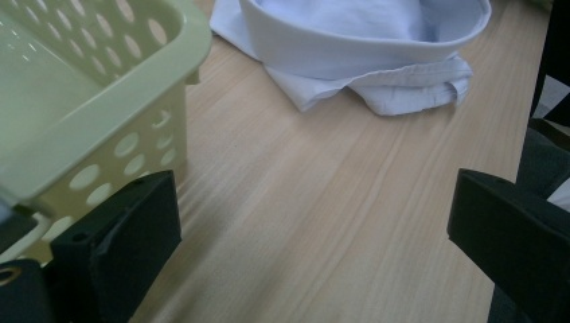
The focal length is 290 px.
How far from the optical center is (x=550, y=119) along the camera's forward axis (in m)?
0.44

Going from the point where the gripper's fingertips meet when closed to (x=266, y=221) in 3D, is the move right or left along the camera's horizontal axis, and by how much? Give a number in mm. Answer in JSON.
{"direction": "left", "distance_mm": 19}

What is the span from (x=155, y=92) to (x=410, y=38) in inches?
6.93

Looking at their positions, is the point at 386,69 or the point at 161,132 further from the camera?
the point at 386,69

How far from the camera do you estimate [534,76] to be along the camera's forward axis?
0.28m

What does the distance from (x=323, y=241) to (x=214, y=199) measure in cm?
5.9

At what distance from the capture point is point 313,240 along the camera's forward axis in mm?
148

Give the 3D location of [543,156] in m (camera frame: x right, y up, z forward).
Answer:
(0.284, 0.005, 0.315)

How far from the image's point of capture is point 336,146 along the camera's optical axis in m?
0.18

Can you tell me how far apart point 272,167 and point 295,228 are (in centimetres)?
3.6

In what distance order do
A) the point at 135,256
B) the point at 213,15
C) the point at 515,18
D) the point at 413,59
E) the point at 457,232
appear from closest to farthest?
1. the point at 135,256
2. the point at 457,232
3. the point at 413,59
4. the point at 213,15
5. the point at 515,18

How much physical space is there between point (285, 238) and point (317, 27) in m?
0.13

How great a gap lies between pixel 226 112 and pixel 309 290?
4.22 inches

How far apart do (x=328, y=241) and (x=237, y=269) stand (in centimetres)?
4.8

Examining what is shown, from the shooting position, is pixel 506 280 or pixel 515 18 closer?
pixel 506 280

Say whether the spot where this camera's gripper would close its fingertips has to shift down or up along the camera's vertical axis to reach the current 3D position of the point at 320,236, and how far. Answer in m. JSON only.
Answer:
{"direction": "down", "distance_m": 0.032}

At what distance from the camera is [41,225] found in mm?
79

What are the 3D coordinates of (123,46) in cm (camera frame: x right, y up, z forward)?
(-6.4, 4.6, 11.5)

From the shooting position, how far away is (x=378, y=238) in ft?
0.52

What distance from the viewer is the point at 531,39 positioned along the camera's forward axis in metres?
0.31

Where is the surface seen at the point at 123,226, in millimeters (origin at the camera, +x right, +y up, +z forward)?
(-35, -14, 64)

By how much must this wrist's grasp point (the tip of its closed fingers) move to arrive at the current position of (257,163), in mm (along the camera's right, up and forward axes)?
(-25, 5, 49)

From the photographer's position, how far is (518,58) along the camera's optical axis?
0.935 ft

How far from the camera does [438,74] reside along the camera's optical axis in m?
0.19

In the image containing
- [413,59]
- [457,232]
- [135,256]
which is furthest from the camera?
[413,59]

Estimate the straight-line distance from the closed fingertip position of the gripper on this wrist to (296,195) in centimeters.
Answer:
4.7

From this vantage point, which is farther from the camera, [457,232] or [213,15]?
[213,15]
